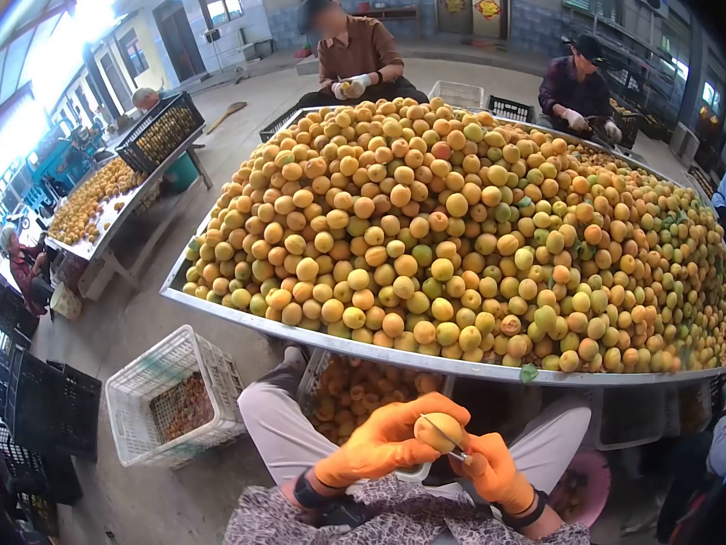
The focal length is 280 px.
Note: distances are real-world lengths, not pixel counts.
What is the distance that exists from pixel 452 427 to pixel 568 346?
38.6 centimetres

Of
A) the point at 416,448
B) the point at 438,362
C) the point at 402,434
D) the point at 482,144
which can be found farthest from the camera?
the point at 482,144

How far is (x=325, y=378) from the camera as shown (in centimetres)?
68.9

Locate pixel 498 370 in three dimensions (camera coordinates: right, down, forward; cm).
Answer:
(24.2, 17.3, 43.0)

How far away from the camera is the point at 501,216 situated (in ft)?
1.759

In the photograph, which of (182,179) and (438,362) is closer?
(438,362)

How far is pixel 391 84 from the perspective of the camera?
3.837 feet

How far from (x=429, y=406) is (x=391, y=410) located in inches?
1.38

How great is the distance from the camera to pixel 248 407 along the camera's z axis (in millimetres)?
468

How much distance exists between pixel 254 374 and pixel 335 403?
1.419ft

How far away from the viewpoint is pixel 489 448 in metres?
0.231

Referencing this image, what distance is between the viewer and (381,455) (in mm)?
210

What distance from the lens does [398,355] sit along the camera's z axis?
46.9 cm

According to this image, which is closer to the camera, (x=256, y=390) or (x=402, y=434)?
(x=402, y=434)

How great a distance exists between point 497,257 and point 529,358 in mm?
225

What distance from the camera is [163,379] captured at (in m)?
0.804

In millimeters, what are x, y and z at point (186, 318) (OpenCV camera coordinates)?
(-771, 202, 1032)

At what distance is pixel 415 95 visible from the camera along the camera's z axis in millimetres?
1073

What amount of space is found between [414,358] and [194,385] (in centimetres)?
89.1

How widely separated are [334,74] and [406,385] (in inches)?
59.07

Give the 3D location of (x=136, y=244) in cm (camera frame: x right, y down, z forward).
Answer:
(-139.0, -17.5, 128.4)

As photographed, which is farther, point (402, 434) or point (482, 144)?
point (482, 144)

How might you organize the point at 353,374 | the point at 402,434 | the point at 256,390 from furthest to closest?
the point at 353,374
the point at 256,390
the point at 402,434
